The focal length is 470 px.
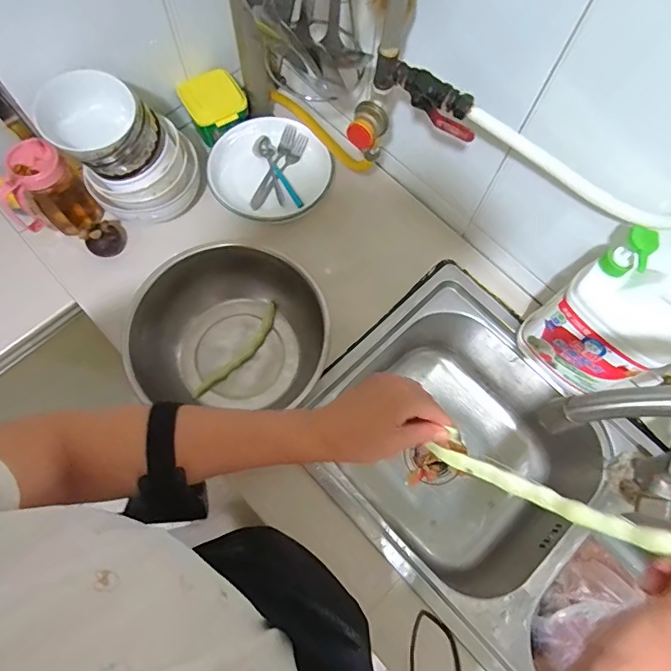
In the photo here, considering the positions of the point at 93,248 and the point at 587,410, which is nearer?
the point at 587,410

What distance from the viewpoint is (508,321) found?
76.1cm

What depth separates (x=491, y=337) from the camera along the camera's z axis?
77.7cm

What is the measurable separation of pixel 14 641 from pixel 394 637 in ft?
1.70

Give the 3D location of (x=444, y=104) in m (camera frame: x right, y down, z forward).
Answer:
(0.125, -0.266, 0.538)

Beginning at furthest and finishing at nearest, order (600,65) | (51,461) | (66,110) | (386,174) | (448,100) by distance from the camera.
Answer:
(386,174) → (66,110) → (448,100) → (600,65) → (51,461)

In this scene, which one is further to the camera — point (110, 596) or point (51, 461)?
point (51, 461)

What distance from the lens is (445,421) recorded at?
440 millimetres

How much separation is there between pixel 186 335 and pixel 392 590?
46.6 cm

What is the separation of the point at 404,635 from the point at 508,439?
42.7 cm

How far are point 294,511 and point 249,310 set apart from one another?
0.31m

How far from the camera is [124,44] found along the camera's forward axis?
0.93 m

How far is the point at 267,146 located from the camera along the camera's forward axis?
0.82 m

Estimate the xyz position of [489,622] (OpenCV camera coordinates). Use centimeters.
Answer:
(20.5, 38.1, 62.1)

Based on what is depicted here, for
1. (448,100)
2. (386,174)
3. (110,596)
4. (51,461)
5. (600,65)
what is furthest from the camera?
(386,174)

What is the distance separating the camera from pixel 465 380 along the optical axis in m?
0.89

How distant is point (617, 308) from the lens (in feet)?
1.80

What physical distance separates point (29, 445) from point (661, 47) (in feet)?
2.03

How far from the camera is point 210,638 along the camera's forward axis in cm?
28.5

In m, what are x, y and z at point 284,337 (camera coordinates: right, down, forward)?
(-0.081, 0.003, 0.738)

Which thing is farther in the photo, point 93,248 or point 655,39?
point 93,248

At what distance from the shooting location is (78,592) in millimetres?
232

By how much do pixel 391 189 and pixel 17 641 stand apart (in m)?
0.83
